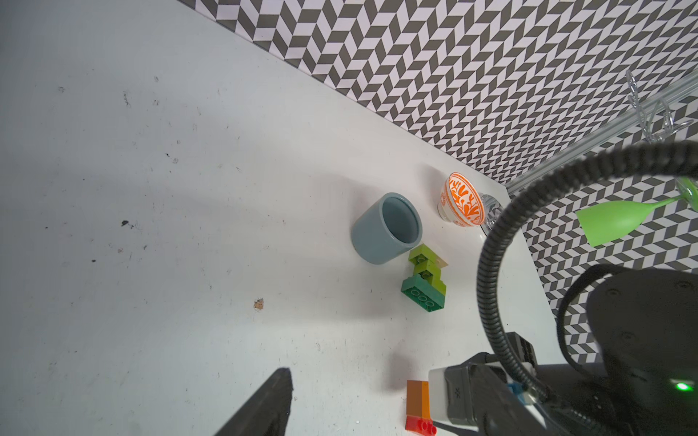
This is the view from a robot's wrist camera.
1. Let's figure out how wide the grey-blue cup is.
2.8 in.
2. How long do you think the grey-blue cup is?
4.1 in.
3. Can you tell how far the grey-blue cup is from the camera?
12.4 in.
